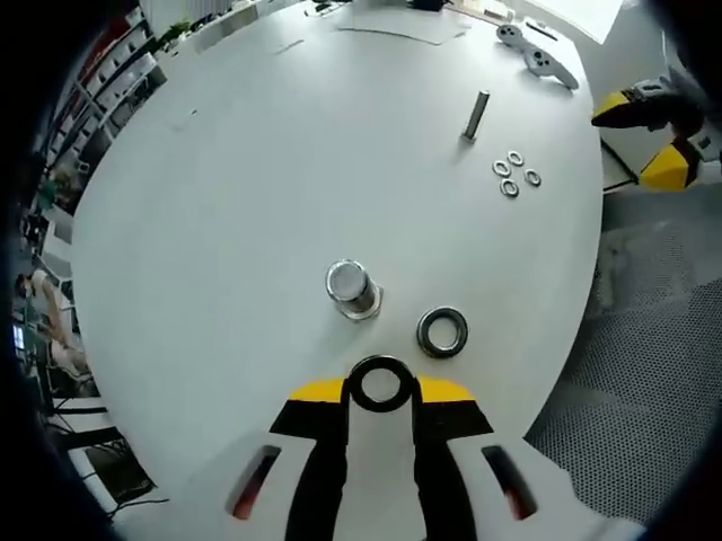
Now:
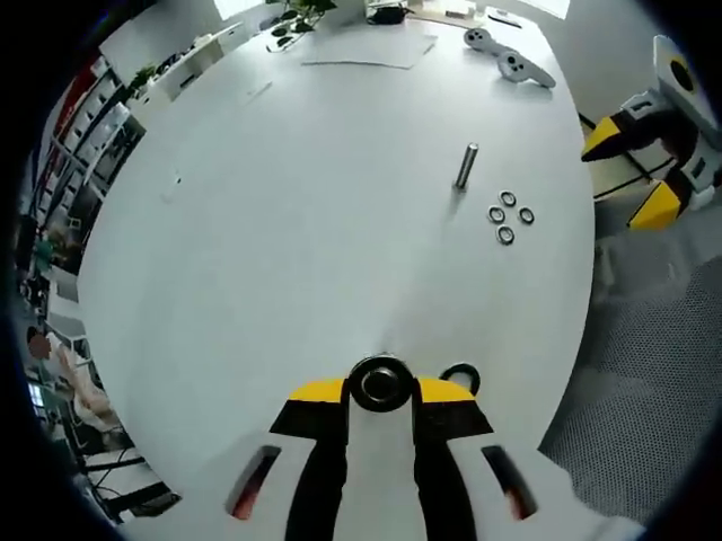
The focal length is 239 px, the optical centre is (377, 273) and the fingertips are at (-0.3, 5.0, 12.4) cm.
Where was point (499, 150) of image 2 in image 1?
[512, 121]
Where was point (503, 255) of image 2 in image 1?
[507, 208]
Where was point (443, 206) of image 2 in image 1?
[449, 151]
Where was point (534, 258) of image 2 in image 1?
[538, 218]
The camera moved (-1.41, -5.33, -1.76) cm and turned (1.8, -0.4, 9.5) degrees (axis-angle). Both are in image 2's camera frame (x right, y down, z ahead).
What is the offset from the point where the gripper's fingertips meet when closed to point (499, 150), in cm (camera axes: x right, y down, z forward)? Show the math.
Same point in image 1: (512, 121)
Lens distortion: too large to triangulate
Depth ~ 23.2 cm
Right of the camera ~ 14.6 cm
Down from the camera ~ -14.8 cm
From the fingertips = (right, down, depth) - fingertips = (14.6, -14.8, 23.2) - (-0.3, 5.0, 12.4) = (14.9, -19.8, 10.8) cm
If I closed now, would that point be between the fingertips? no
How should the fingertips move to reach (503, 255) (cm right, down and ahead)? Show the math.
Same point in image 1: (507, 208)
Lens distortion: too large to triangulate
Depth ~ 20.0 cm
Right of the camera ~ 11.7 cm
Down from the camera ~ -1.7 cm
From the fingertips = (right, down, depth) - fingertips = (11.7, -1.7, 20.0) - (-0.3, 5.0, 12.4) = (12.0, -6.7, 7.6) cm
If I closed now, would that point be between the fingertips? no
